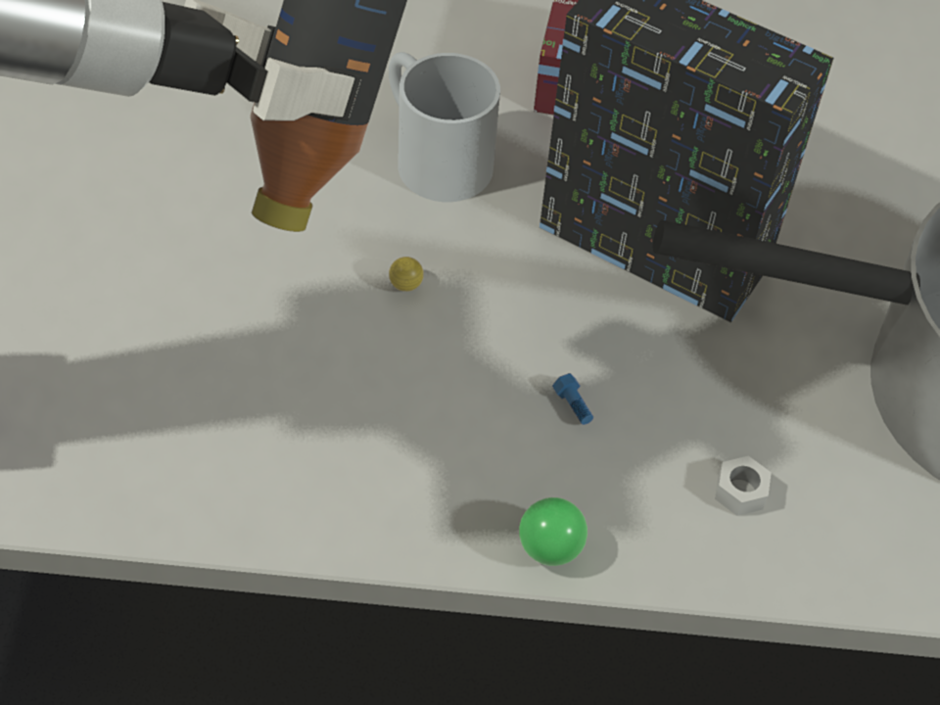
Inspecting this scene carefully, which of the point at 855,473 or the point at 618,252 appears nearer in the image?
the point at 855,473

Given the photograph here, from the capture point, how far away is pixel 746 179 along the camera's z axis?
3.360 ft

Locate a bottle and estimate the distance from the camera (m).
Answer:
(311,136), 0.794 m

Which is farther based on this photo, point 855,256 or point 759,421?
point 855,256

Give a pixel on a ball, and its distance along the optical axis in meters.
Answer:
(405,273), 1.114 meters

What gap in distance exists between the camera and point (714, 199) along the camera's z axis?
1.053m

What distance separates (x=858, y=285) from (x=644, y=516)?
0.201 meters

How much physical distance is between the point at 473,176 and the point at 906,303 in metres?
0.333

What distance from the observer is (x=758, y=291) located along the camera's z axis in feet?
3.771

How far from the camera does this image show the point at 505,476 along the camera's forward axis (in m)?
1.043

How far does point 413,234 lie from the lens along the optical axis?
1.166 meters

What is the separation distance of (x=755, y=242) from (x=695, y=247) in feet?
0.131

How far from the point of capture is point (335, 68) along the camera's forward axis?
77.8cm

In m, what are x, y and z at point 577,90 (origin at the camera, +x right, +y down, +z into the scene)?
(0.071, -0.174, 1.054)

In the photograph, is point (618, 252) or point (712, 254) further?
point (618, 252)

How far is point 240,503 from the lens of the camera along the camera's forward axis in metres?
1.020

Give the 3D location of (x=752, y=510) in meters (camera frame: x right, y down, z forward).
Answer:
(0.184, 0.103, 1.034)

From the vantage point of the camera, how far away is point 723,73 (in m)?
0.984

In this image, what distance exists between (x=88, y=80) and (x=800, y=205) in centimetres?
63.9
